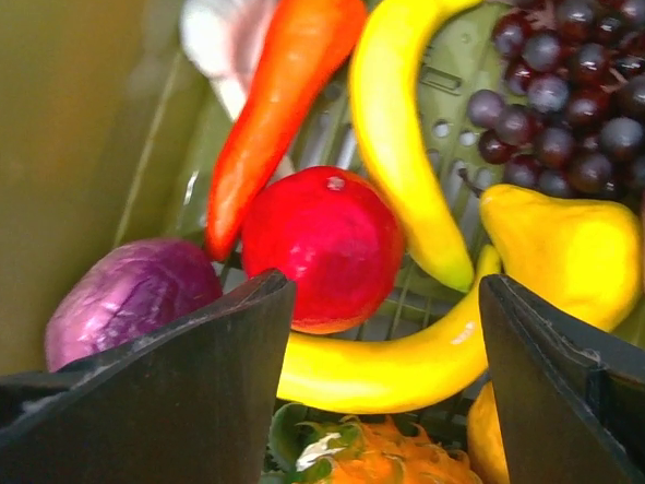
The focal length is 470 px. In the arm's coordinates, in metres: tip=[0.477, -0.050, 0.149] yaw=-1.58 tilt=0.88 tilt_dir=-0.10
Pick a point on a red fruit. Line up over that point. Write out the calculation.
Red fruit: at (320, 227)
Going straight down, the gripper lands at: (375, 264)
Offset right in the picture ≈ -0.022 m
Offset up in the picture ≈ 0.016 m
Picture right, in the arm's axes = (cos(yaw), sin(yaw)) = (cos(-1.58), sin(-1.58)) = (-0.009, -1.000)
Picture up, in the arm's axes = (-sin(yaw), cos(yaw)) = (1.000, -0.009)
Move = offset right * picture right + offset up * picture up = -0.022 * (-0.009, -1.000) + 0.016 * (1.000, -0.009) = (0.016, 0.022) m
New position = tip + move = (0.477, -0.050) + (0.016, 0.022) = (0.493, -0.028) m
Length of the move = sqrt(0.016^2 + 0.022^2) = 0.027 m
Lined up before the move (within 0.02 m)? 0.027 >= 0.02, so no
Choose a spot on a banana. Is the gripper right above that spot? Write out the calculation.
Banana: at (414, 11)
Going straight down, the gripper lands at: (375, 264)
Offset right in the picture ≈ 0.021 m
Offset up in the picture ≈ 0.122 m
Picture right, in the arm's axes = (cos(yaw), sin(yaw)) = (cos(-1.58), sin(-1.58)) = (-0.009, -1.000)
Picture up, in the arm's axes = (-sin(yaw), cos(yaw)) = (1.000, -0.009)
Move = offset right * picture right + offset up * picture up = 0.021 * (-0.009, -1.000) + 0.122 * (1.000, -0.009) = (0.122, -0.022) m
New position = tip + move = (0.477, -0.050) + (0.122, -0.022) = (0.599, -0.072) m
Length of the move = sqrt(0.122^2 + (-0.022)^2) = 0.124 m
Lined up (within 0.02 m)? 0.124 >= 0.02, so no
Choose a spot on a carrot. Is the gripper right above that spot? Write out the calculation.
Carrot: at (320, 13)
Going straight down, the gripper lands at: (375, 264)
Offset right in the picture ≈ -0.024 m
Offset up in the picture ≈ 0.113 m
Picture right, in the arm's axes = (cos(yaw), sin(yaw)) = (cos(-1.58), sin(-1.58)) = (-0.009, -1.000)
Picture up, in the arm's axes = (-sin(yaw), cos(yaw)) = (1.000, -0.009)
Move = offset right * picture right + offset up * picture up = -0.024 * (-0.009, -1.000) + 0.113 * (1.000, -0.009) = (0.113, 0.023) m
New position = tip + move = (0.477, -0.050) + (0.113, 0.023) = (0.590, -0.027) m
Length of the move = sqrt(0.113^2 + 0.023^2) = 0.115 m
Lined up (within 0.02 m)? 0.115 >= 0.02, so no
